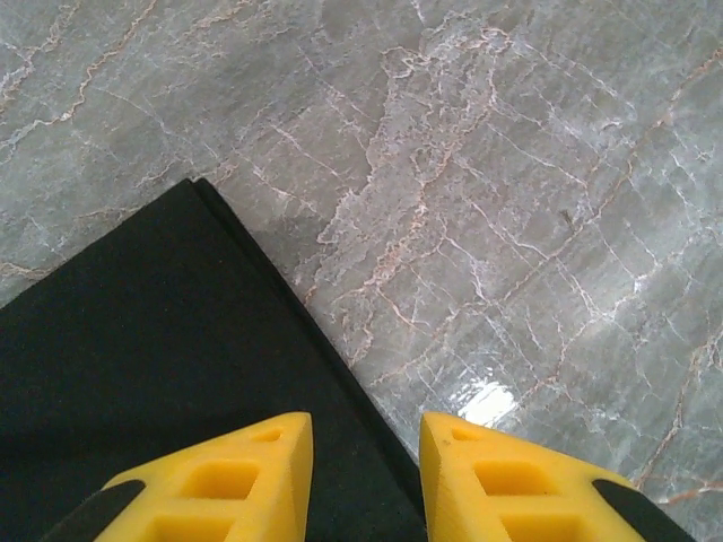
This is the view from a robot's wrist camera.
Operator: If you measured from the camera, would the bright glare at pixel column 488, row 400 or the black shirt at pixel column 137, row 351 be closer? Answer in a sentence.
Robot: The black shirt is closest.
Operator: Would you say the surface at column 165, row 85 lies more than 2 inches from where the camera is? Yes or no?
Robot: Yes
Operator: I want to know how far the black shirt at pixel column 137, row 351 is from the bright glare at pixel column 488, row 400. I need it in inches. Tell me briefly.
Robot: About 4.6 inches apart.
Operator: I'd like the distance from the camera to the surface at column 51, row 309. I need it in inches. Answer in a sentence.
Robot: It's about 5.1 inches away.
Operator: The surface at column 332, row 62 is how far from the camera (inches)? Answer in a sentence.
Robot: I'd estimate 5.6 inches.
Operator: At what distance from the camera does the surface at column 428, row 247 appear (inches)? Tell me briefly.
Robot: 5.9 inches from the camera.
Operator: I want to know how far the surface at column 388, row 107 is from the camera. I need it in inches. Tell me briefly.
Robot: Around 5.8 inches.
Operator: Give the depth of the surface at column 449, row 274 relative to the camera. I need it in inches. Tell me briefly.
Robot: Depth: 6.0 inches.
